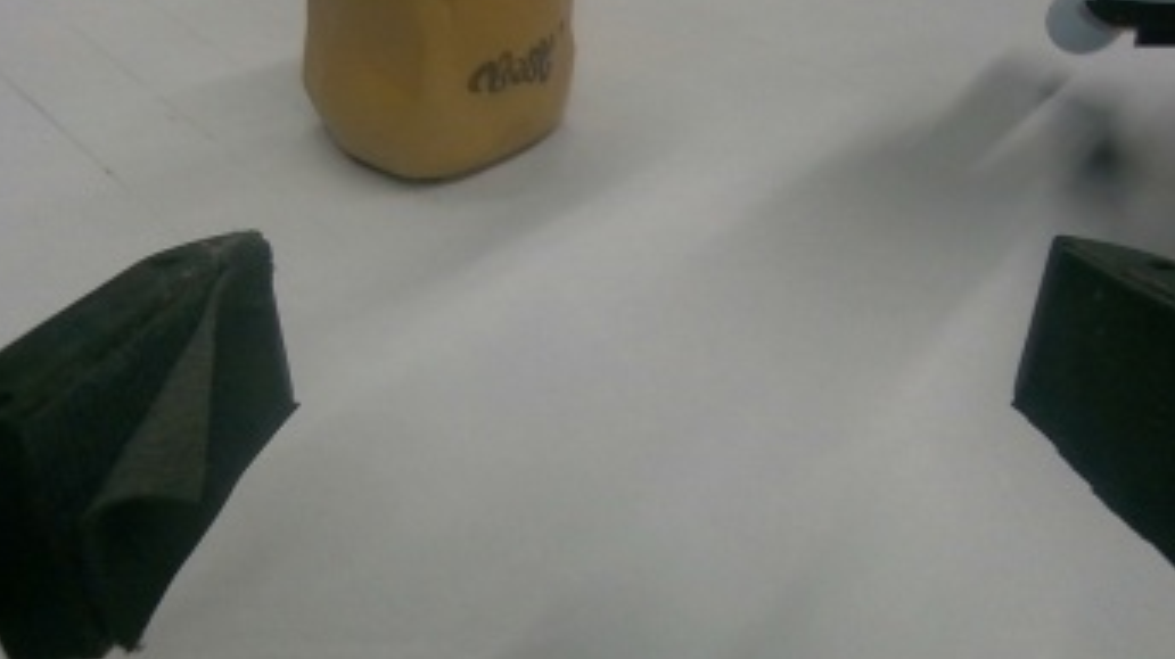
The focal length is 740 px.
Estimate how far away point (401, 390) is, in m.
0.166
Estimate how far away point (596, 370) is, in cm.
17.8
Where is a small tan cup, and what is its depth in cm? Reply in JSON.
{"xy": [442, 39], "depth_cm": 19.2}
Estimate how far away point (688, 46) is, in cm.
31.6
